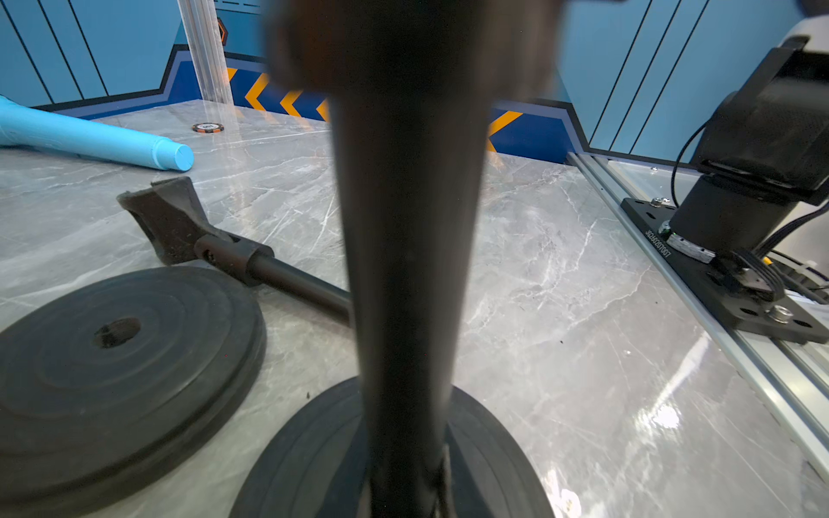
To line up with the disc seen at (x=131, y=364), the gripper must shift left.
